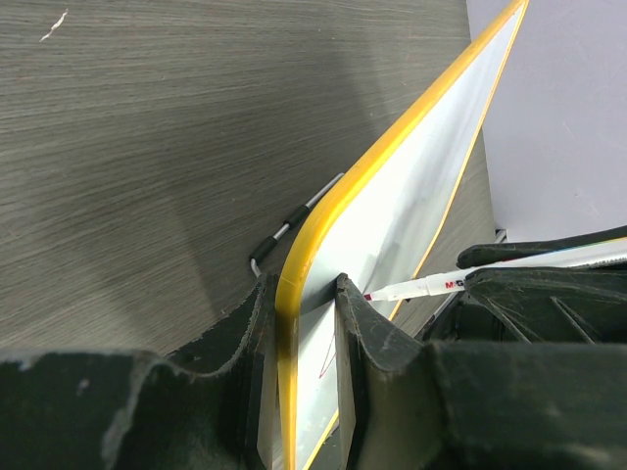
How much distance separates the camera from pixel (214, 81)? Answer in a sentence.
Along the camera's viewing axis, pixel (214, 81) is 28.1 cm out.
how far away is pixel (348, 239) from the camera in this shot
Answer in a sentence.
Relative to the camera, pixel (348, 239) sits at a depth of 13.5 cm.
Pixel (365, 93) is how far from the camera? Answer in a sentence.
Pixel (365, 93) lies at roughly 42.6 cm from the camera.
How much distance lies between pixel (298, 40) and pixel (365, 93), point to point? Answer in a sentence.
The distance of pixel (298, 40) from pixel (365, 93) is about 10.8 cm.
